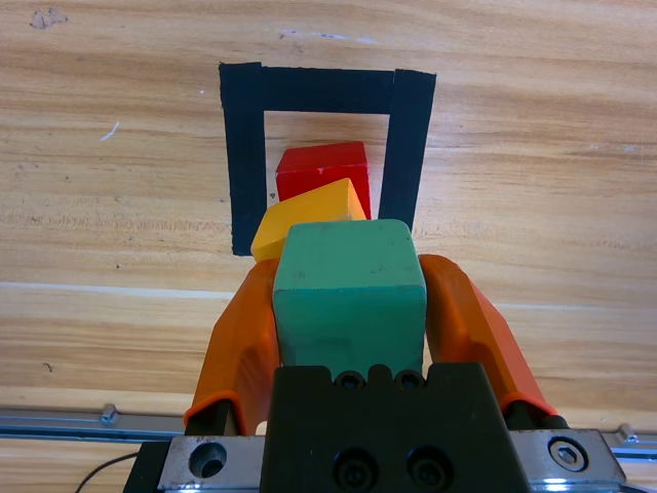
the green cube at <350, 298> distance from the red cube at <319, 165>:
8.2cm.
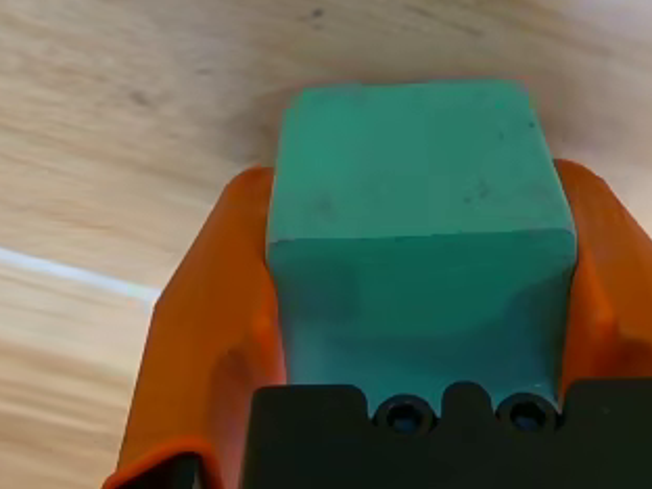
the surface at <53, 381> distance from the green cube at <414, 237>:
11.8cm.
